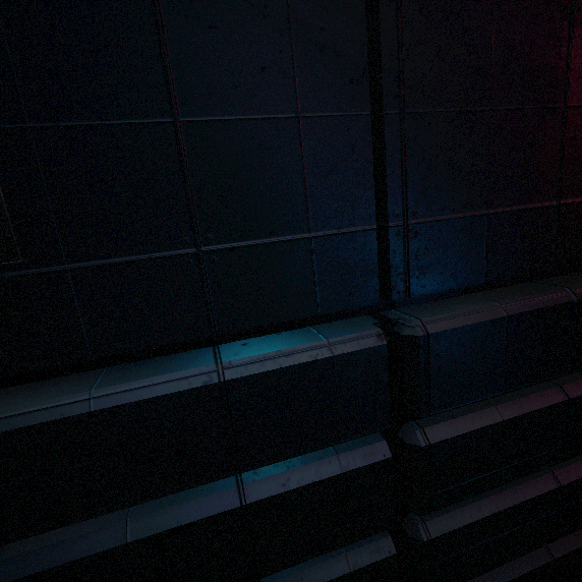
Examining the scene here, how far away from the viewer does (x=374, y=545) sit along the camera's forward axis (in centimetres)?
273

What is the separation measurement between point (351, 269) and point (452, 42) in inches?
66.9

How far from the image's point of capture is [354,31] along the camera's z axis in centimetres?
210

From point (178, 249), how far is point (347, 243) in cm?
115

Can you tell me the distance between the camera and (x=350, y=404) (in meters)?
2.33

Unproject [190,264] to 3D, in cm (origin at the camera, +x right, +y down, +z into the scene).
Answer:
(-64, -17, 206)

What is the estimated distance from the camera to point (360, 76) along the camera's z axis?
7.08 feet

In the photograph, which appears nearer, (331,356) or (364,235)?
(331,356)

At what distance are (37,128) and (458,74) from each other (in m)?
2.69

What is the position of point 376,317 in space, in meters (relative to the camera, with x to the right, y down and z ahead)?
(0.73, 0.23, 2.76)

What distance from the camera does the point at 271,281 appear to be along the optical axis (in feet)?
7.30

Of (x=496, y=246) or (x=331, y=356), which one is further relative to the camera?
(x=496, y=246)

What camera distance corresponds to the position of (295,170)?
2.14 m

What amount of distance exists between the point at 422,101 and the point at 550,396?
2792 mm

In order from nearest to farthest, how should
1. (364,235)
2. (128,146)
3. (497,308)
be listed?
(128,146), (364,235), (497,308)

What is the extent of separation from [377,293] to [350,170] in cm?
91

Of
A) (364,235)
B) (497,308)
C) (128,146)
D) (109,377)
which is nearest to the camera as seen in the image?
(128,146)

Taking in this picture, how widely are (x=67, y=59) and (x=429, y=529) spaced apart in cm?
424

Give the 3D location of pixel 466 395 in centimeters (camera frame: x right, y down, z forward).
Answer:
(141, 84, 263)

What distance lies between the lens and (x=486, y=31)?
235 cm

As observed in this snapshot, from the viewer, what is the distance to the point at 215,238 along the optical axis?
2071 mm

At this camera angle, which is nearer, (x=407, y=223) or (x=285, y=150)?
(x=285, y=150)

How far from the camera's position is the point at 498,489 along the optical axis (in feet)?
10.2
